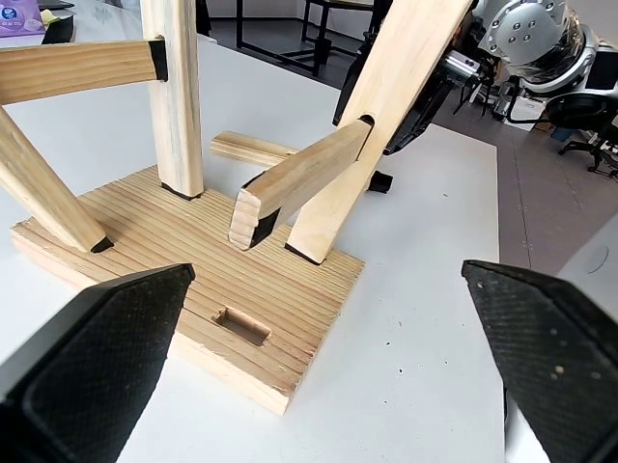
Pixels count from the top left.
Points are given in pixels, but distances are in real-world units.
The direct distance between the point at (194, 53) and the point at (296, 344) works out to 216 millimeters.
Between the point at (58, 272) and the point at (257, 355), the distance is 150 millimeters.
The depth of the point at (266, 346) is 181 millimeters.
